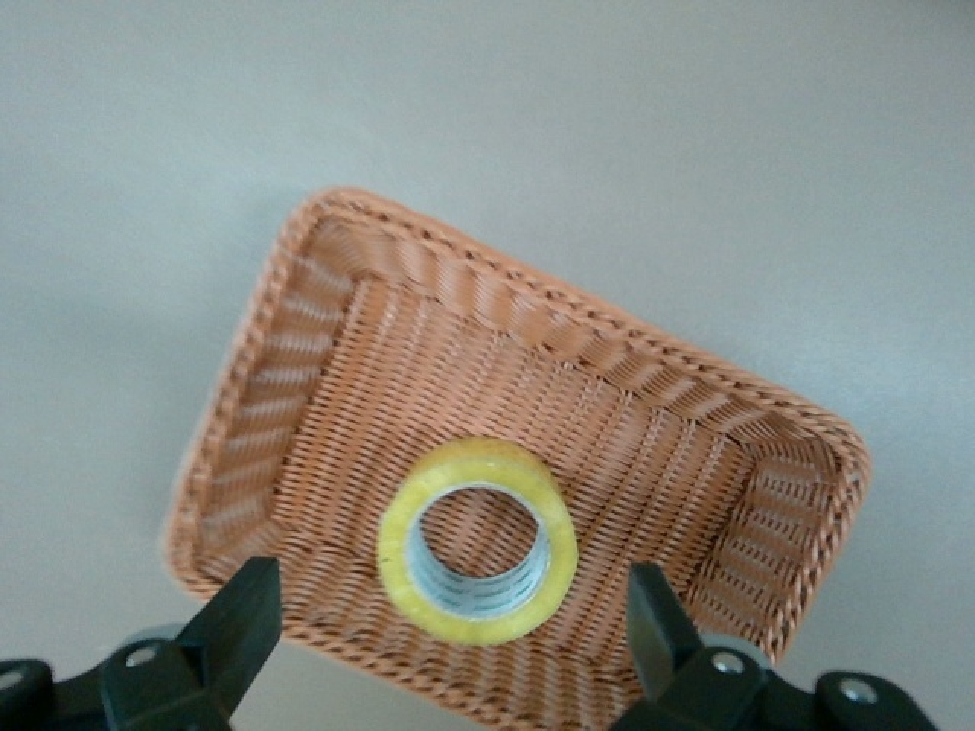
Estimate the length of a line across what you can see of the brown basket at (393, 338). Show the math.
Real span ~ 34.4 cm
Edges: (226, 367), (796, 626)
Span in the image = sqrt((796 - 226)**2 + (626 - 367)**2) = 626 px
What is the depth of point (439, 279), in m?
0.34
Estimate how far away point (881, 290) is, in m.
0.37
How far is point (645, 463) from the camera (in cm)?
38.1
